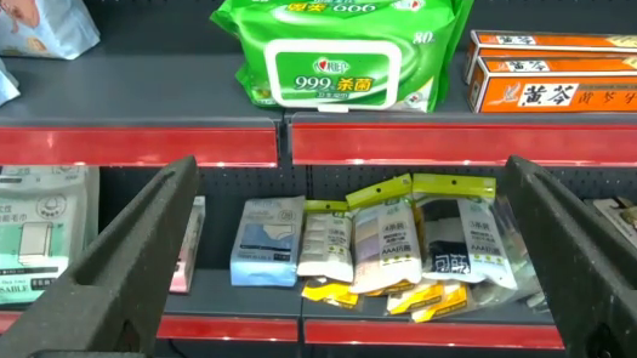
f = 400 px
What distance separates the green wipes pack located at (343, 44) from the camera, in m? 0.321 meters
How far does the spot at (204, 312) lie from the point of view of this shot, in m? 0.694 meters
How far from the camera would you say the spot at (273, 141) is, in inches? 15.2 inches
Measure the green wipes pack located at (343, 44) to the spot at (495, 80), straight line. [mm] 143 millimeters
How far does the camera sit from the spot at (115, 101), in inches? 16.6 inches
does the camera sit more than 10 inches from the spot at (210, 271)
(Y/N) Y
